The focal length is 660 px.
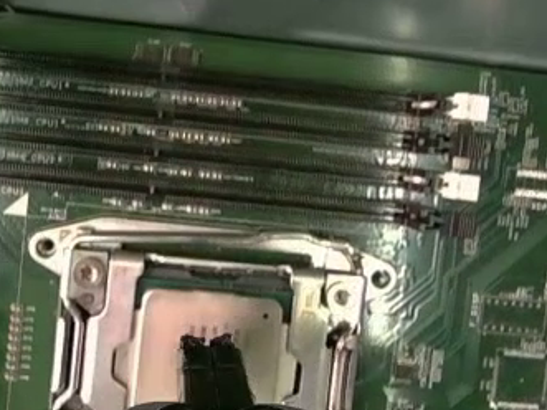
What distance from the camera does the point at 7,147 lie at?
0.563 feet

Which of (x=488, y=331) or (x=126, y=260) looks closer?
(x=126, y=260)

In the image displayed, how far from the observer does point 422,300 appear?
0.200 m

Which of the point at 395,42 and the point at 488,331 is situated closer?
the point at 395,42

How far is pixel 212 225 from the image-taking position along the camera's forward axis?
0.606ft

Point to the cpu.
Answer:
(205,341)

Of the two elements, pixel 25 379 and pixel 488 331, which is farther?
pixel 488 331

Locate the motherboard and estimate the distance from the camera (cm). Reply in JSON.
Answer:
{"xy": [511, 361], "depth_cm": 20.8}

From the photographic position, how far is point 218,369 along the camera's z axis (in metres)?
0.149

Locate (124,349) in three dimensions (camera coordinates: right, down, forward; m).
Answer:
(-0.041, 0.039, 0.179)

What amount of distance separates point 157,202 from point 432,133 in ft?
0.255

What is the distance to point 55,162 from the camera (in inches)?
6.88

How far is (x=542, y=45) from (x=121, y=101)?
0.107 metres

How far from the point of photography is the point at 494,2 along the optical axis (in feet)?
0.417

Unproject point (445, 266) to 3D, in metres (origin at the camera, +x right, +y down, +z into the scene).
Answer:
(0.049, 0.017, 0.200)

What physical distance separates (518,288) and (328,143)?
0.072 metres

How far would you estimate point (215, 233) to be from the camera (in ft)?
0.606

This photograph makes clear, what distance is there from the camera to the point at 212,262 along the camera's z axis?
18.1 cm

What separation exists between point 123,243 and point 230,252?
30 millimetres
